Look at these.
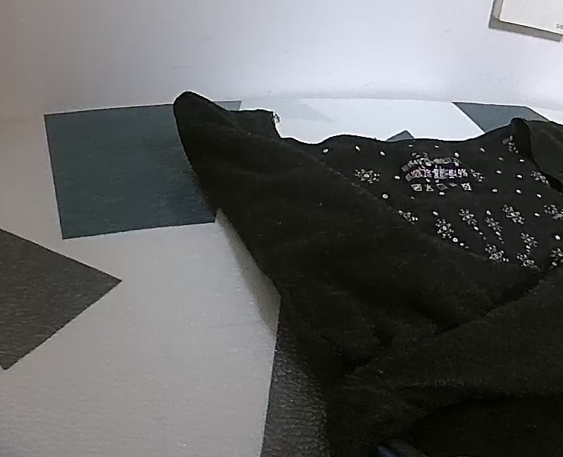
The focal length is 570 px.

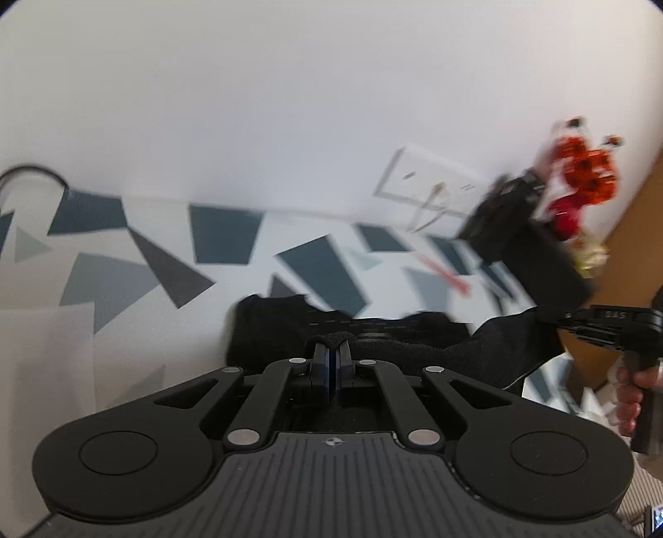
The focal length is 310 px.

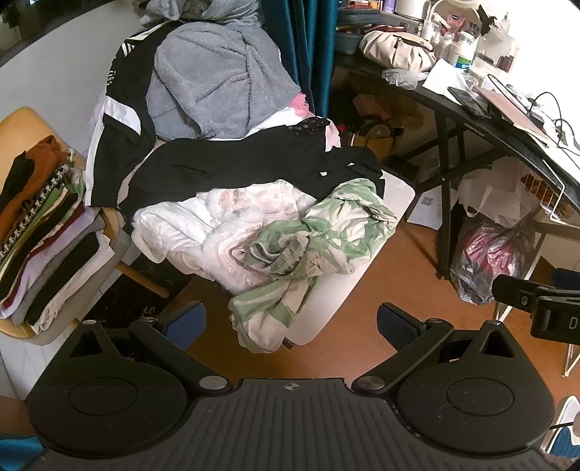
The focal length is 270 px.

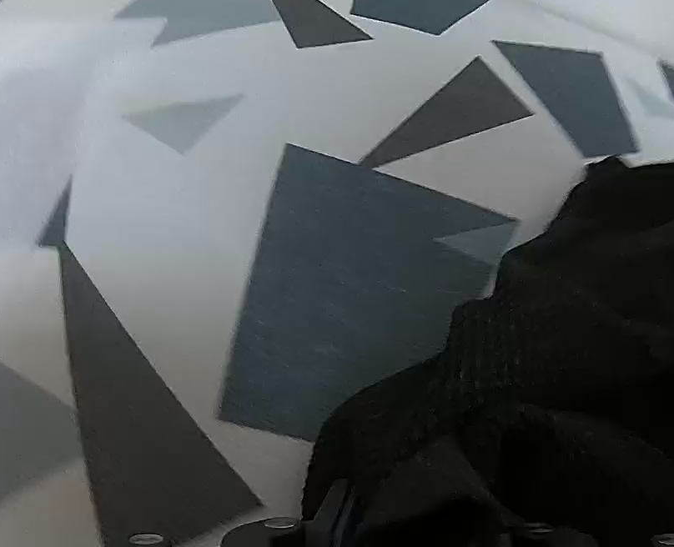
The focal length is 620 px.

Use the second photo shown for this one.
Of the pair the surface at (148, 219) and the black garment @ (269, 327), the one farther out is the surface at (148, 219).
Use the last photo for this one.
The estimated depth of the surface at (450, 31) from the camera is 42.3 centimetres.
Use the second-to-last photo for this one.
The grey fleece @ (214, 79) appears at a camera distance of 49.7 centimetres.
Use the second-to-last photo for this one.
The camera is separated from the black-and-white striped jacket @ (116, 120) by 47.9 centimetres.
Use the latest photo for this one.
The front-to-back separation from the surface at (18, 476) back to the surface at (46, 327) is 3.7 centimetres.
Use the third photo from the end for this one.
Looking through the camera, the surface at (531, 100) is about 47.9 centimetres away.
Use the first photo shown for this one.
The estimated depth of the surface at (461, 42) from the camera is 37.2 centimetres.
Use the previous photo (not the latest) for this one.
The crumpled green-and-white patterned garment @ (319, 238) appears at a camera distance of 43.0 centimetres.
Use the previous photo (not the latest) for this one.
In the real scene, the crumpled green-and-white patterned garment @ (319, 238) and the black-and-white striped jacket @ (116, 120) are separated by 52.5 centimetres, point to point.
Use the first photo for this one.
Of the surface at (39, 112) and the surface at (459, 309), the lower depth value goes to the surface at (459, 309).
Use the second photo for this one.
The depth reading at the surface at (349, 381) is 9.9 centimetres.
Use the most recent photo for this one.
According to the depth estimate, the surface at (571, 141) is 36.8 centimetres from the camera.
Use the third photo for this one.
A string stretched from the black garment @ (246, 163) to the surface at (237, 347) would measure 62.5 centimetres.
